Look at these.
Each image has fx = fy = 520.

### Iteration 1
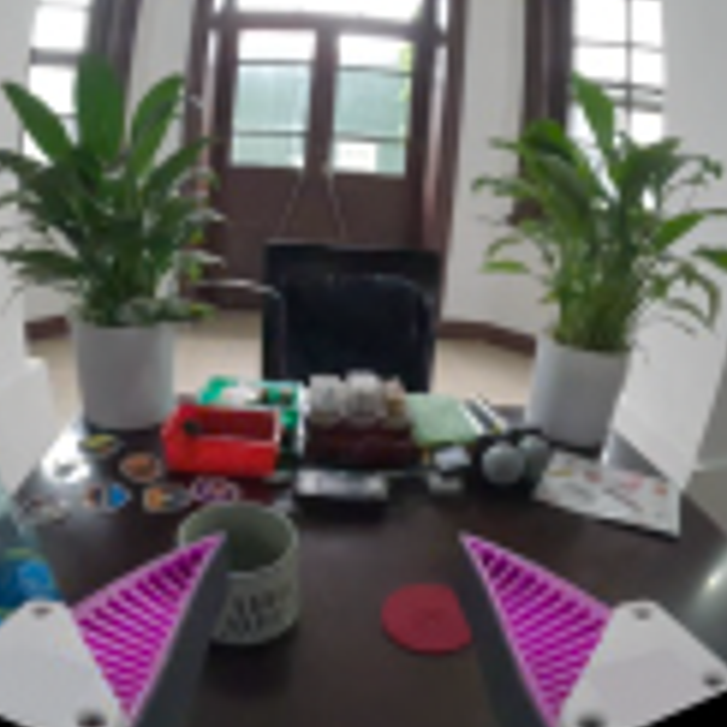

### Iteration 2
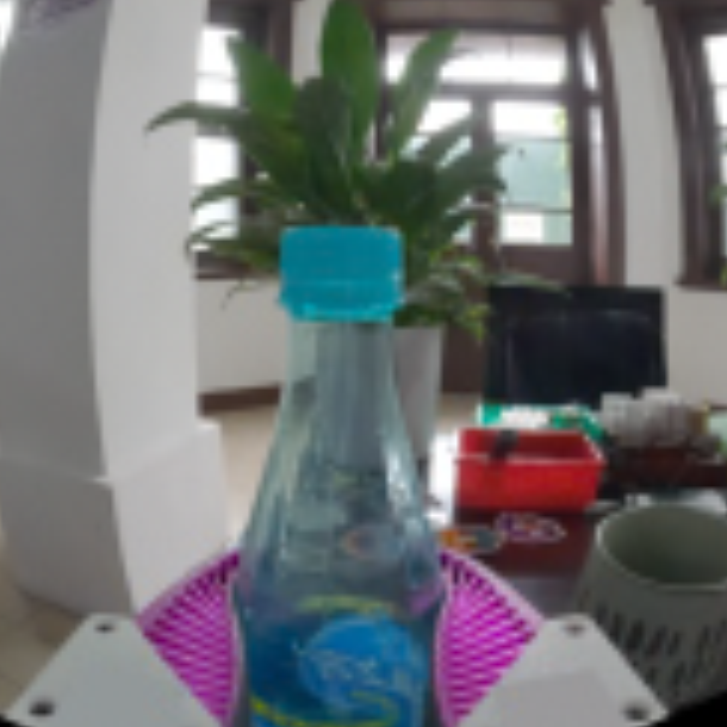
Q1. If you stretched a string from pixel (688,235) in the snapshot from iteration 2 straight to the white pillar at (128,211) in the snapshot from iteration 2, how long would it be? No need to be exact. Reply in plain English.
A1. It's about 3232mm.

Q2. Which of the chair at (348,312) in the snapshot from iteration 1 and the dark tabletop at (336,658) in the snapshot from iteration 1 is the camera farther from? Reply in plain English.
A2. I'd go with the chair.

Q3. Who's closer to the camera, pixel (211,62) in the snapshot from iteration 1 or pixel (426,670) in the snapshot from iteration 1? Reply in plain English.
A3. The closer one is pixel (426,670) in the snapshot from iteration 1.

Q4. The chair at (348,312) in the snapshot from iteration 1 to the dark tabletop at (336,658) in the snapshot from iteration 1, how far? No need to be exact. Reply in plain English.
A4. Best guess: 881mm.

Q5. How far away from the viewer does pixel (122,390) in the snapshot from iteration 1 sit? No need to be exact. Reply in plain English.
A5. 677mm.

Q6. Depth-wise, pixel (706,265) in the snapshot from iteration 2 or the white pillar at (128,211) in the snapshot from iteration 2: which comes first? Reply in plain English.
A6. The white pillar at (128,211) in the snapshot from iteration 2 is nearer the lens.

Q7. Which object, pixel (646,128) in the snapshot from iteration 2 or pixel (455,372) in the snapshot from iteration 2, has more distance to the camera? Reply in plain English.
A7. Pixel (455,372) in the snapshot from iteration 2 is farther.

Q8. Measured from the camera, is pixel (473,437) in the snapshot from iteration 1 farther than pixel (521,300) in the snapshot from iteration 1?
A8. No

